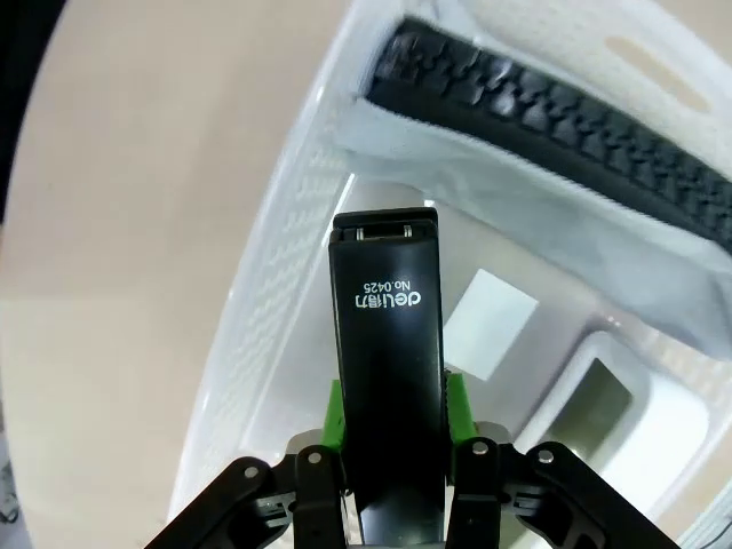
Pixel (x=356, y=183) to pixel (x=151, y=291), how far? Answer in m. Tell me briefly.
The Euclidean distance from pixel (x=356, y=183) to pixel (x=151, y=291) measures 0.119 metres.
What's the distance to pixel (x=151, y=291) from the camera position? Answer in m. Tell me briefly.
Looking through the camera, pixel (x=151, y=291) is about 0.200 metres away.
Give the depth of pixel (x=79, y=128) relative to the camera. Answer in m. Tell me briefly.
The camera sees pixel (x=79, y=128) at a depth of 0.185 metres.
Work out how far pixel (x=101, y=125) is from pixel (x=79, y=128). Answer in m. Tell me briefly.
From pixel (x=101, y=125) to pixel (x=79, y=128) it is 0.015 metres.
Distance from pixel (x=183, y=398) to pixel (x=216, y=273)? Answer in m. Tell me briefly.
A string stretched from pixel (x=216, y=273) to pixel (x=183, y=398) would measure 0.072 metres.
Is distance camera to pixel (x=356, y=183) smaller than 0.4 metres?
yes
